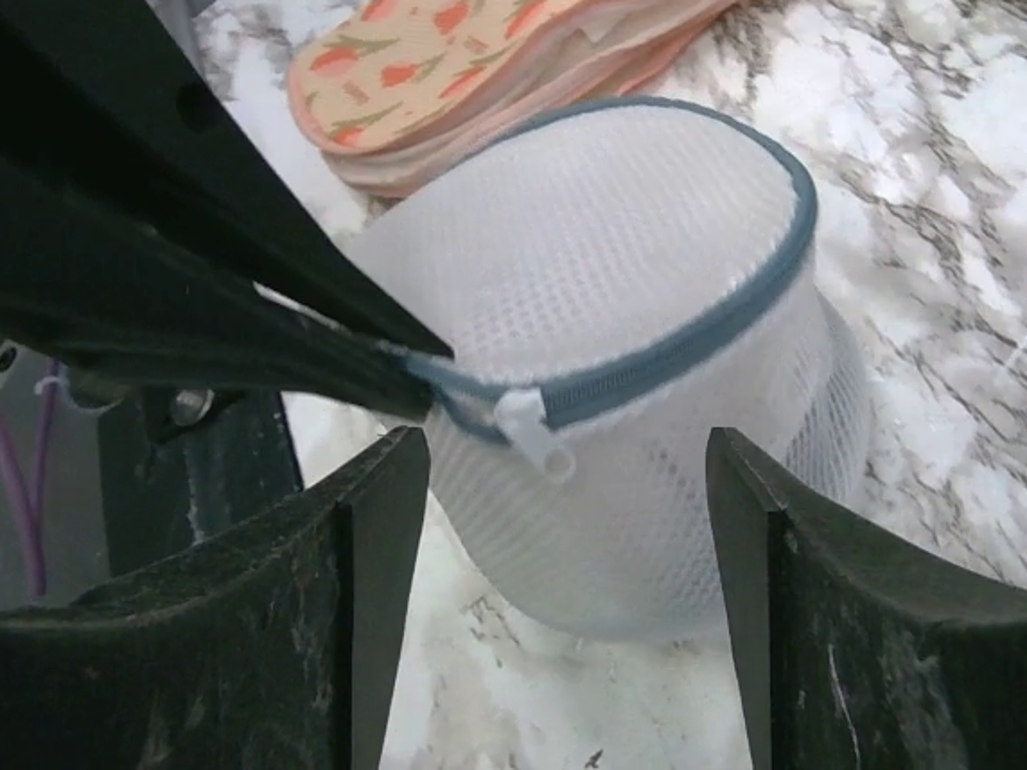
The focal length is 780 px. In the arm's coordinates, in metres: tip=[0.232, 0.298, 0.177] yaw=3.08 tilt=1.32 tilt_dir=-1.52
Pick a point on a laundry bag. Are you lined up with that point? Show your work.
Laundry bag: at (600, 253)
Where the gripper would land if lowered vertically: (634, 487)
Error right in the image ≈ -0.004 m
Error up in the image ≈ 0.058 m
Image right, in the arm's axes = (cos(yaw), sin(yaw)) = (cos(3.08), sin(3.08)) = (-0.998, 0.062)
Image up, in the arm's axes = (-sin(yaw), cos(yaw)) = (-0.062, -0.998)
Move = error right × image right + error up × image up = -0.004 × (-0.998, 0.062) + 0.058 × (-0.062, -0.998) = (0.000, -0.058) m
Target = tip + move = (0.232, 0.298) + (0.000, -0.058) = (0.232, 0.240) m
Length of the move = √(0.000² + (-0.058)²) = 0.058 m
Lined up (within 0.02 m)? 0.058 ≥ 0.02, so no
